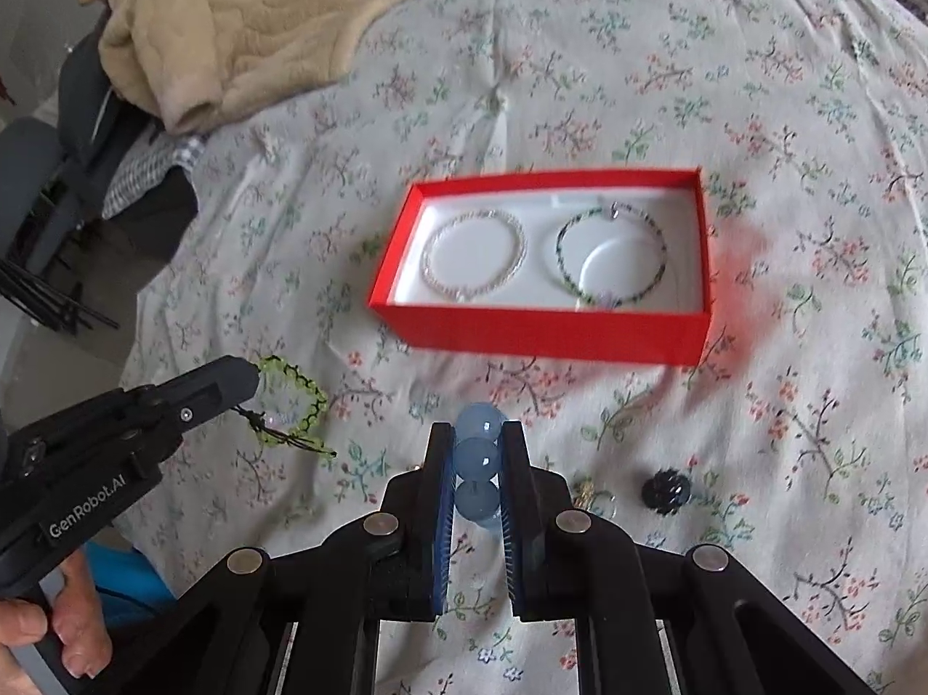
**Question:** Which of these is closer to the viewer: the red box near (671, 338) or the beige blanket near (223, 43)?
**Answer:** the red box

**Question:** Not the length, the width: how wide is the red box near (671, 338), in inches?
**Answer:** 4.2 in

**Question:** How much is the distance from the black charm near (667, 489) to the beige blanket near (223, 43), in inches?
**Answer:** 34.1 in

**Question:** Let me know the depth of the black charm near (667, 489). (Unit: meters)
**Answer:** 0.186 m

